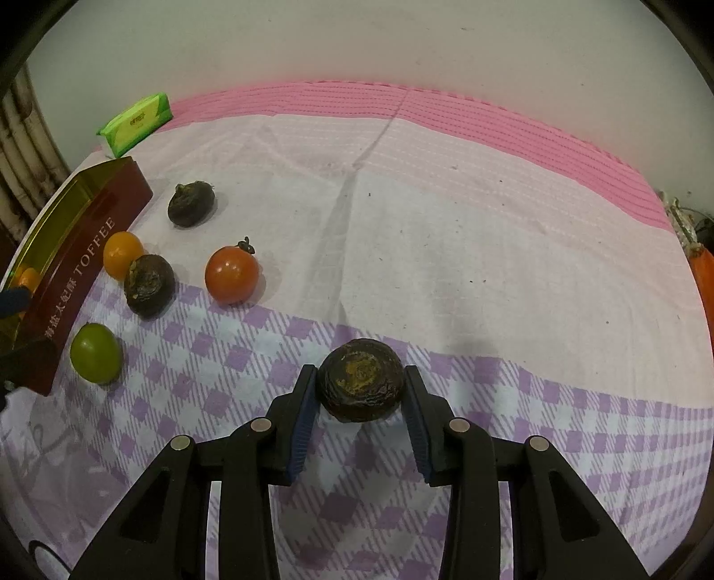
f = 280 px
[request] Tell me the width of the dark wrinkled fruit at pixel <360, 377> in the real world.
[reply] Looks like 3.5 cm.
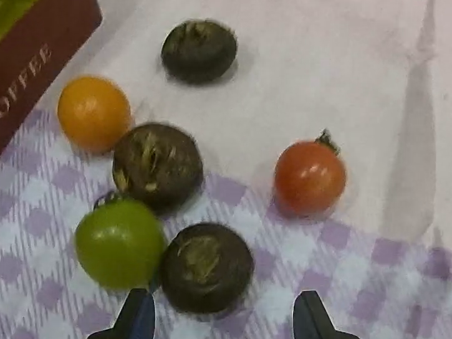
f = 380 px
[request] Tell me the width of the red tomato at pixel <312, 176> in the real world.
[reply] Looks like 3.2 cm.
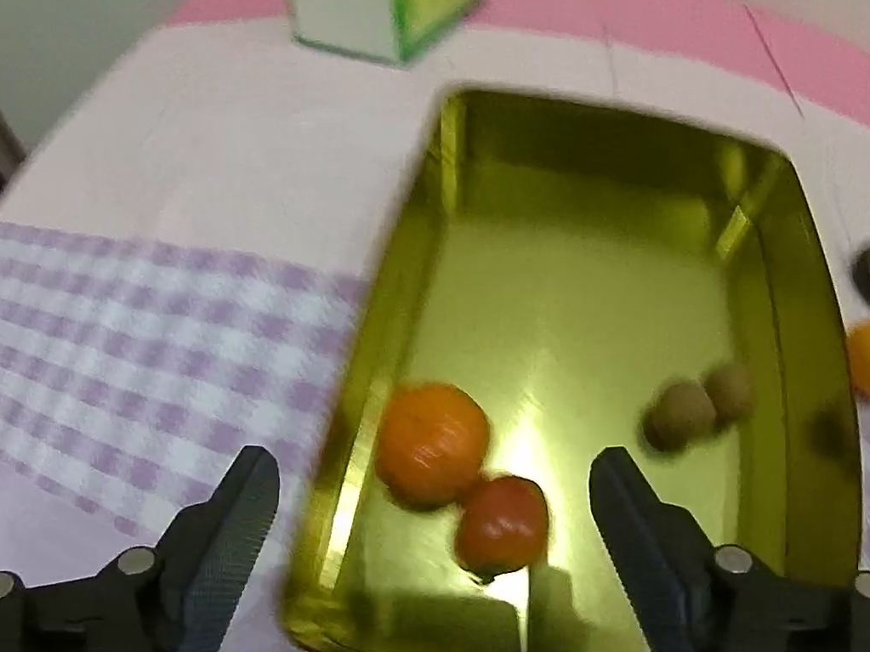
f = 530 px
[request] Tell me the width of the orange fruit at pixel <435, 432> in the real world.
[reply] Looks like 3.4 cm.
